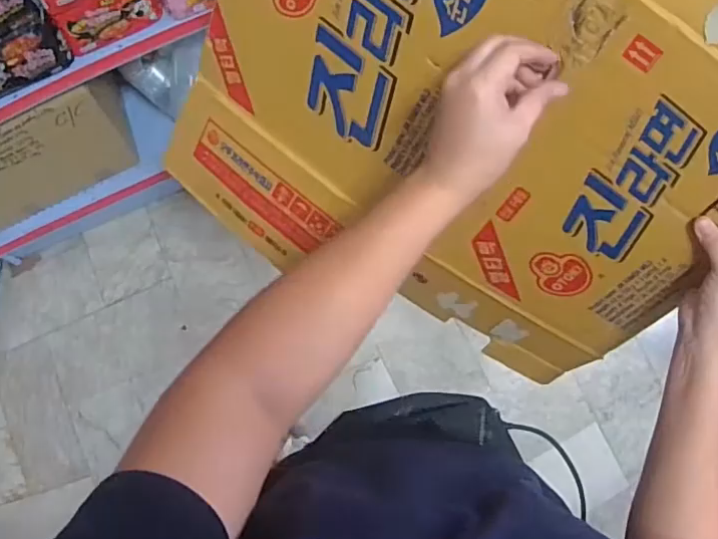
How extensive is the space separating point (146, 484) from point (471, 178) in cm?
29.0

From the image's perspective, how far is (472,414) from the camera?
0.621 m

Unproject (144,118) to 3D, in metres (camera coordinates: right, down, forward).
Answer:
(-0.566, -0.388, 1.519)

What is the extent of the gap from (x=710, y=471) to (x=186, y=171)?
66.6cm

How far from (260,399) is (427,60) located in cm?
31.5

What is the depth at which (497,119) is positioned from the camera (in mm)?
415

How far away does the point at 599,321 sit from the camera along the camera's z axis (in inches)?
24.92

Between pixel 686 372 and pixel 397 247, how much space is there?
29.5cm

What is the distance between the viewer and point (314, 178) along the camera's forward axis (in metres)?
0.662

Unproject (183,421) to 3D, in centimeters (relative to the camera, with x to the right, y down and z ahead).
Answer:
(-10.2, 9.1, 34.7)

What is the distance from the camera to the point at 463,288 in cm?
70.4

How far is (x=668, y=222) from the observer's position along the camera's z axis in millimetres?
504

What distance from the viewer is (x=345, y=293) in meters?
0.417

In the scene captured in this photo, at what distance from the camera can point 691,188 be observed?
1.534ft

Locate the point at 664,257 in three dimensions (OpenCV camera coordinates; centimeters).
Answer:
(28.7, -0.4, 53.3)

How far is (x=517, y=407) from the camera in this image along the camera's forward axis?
1.423 m

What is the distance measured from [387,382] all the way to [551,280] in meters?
0.912
